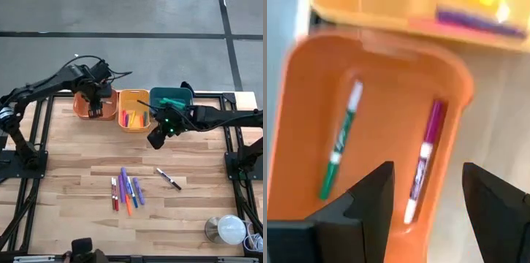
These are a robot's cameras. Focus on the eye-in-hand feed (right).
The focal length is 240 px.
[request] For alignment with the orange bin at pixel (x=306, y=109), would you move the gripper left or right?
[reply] Left
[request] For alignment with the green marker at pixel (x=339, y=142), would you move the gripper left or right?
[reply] Left
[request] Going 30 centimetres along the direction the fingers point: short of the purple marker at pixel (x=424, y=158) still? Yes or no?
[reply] No
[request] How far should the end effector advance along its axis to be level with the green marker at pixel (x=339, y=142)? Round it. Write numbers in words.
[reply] Fourteen centimetres
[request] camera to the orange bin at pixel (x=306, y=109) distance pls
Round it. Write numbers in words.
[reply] Twenty-one centimetres
